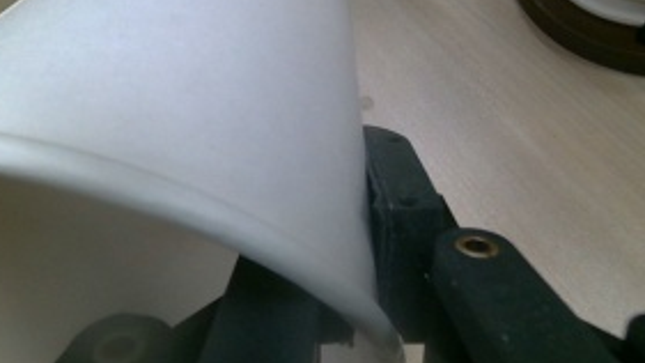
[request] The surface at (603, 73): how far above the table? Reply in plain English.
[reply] The surface at (603, 73) is 0.0 centimetres above the table.
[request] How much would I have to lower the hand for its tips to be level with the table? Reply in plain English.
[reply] The tool tip's height over the table is 6.5 centimetres.
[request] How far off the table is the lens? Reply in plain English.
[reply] The camera is 16.5 centimetres above the table.
